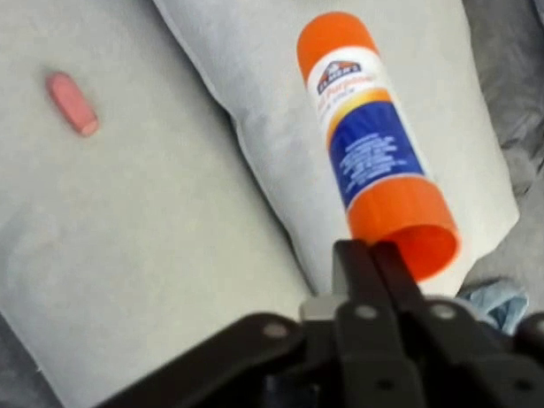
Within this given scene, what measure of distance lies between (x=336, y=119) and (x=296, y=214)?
1.733 feet

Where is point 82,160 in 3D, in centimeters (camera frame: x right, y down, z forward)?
(-17.4, -4.0, 59.2)

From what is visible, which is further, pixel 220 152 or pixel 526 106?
pixel 526 106

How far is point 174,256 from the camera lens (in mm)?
661

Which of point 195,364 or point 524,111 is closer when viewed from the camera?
point 195,364

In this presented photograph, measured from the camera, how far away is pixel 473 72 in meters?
0.751

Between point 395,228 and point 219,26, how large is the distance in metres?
0.439

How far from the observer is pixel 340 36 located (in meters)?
0.224

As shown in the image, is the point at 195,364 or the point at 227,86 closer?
the point at 195,364

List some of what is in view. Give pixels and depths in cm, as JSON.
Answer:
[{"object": "plain gray pillow", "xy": [259, 64], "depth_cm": 59.3}, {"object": "neighboring pillow", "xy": [104, 233], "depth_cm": 61.7}, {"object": "glue stick", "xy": [367, 134], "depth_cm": 18.9}]

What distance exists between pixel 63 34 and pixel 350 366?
1.756ft

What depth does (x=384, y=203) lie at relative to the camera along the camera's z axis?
0.170 m

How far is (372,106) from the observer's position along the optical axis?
0.197m

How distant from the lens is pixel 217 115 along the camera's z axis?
2.242 feet

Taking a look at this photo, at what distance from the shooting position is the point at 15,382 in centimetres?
77.8

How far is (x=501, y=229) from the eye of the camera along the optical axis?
87.5 cm

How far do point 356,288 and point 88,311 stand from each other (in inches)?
21.01

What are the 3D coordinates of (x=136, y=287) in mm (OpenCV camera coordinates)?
(-136, 83, 643)
